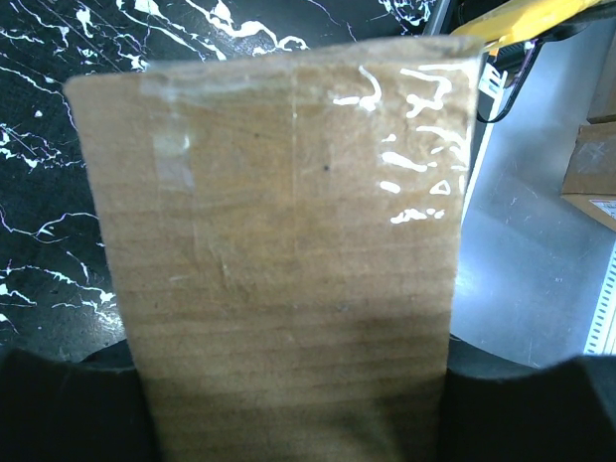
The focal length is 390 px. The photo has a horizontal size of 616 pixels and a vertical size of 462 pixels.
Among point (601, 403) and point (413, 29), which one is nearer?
point (601, 403)

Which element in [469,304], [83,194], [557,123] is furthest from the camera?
[557,123]

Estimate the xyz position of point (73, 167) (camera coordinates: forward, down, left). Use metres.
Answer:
(0.302, -0.050, 0.184)

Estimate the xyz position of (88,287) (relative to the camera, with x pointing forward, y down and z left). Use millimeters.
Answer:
(312, 46, 178)

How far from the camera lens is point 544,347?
0.564 meters

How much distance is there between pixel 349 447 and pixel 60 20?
1.171ft

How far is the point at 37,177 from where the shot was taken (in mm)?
293

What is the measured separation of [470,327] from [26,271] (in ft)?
1.568

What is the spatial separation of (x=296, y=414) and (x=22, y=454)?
0.126ft

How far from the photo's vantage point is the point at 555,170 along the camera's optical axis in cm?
54.3

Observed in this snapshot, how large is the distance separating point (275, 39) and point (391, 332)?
36.3 centimetres

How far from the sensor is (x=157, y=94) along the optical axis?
4.8 centimetres

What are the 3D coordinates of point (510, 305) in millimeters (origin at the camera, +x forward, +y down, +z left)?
(523, 102, -276)

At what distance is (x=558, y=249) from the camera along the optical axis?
0.561m

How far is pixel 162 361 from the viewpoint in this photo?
2.40 inches

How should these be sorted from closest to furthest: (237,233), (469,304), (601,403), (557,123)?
(601,403), (237,233), (469,304), (557,123)

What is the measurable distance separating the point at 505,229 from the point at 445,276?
1.669 feet

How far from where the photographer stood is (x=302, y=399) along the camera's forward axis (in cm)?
6.4

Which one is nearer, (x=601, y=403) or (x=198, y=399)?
(x=601, y=403)

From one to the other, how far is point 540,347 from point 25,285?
0.632 metres

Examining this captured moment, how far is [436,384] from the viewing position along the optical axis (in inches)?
2.55

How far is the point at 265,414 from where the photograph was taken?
0.212 feet

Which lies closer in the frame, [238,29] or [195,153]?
[195,153]
